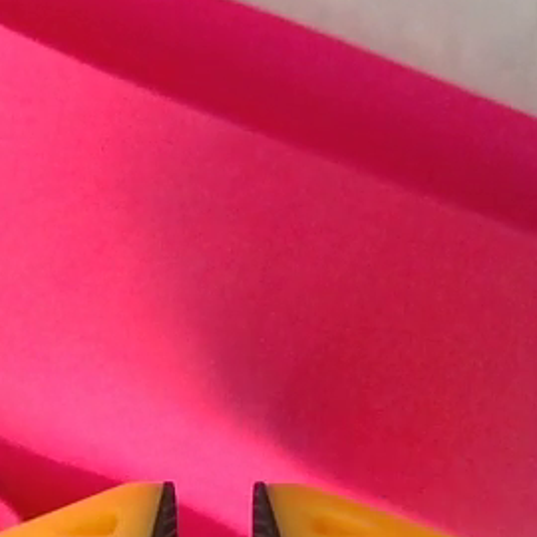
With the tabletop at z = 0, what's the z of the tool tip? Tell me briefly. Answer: The fingertips are 1.5 centimetres off the tabletop.
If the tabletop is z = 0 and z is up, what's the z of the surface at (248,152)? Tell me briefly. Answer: Measured up from the tabletop, the surface at (248,152) is at 0.0 centimetres.
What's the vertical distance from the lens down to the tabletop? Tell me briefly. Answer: The camera is 6.5 centimetres above the tabletop.
